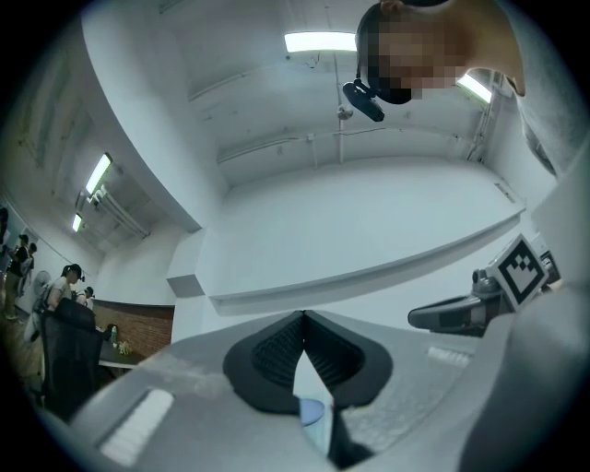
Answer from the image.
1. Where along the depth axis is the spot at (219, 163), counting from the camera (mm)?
About 1621 millimeters
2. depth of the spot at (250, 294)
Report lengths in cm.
About 103.5 centimeters
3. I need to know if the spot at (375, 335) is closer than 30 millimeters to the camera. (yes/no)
No
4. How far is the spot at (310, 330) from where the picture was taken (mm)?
About 95 millimeters
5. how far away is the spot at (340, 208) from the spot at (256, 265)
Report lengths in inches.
About 36.0 inches
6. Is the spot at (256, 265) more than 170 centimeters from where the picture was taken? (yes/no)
No
